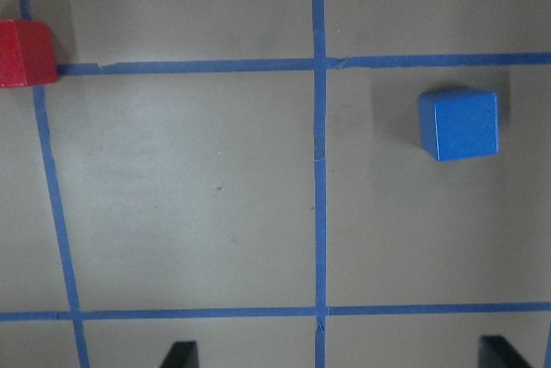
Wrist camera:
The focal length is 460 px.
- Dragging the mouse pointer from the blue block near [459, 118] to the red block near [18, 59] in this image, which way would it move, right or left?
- Left.
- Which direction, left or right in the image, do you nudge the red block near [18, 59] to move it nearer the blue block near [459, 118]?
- Right.
